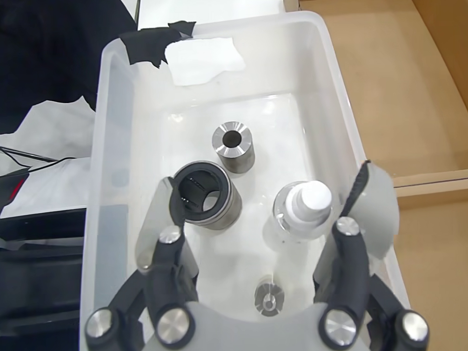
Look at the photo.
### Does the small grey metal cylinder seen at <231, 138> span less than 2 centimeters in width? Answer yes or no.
No

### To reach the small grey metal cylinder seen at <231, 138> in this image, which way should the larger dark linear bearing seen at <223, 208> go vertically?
up

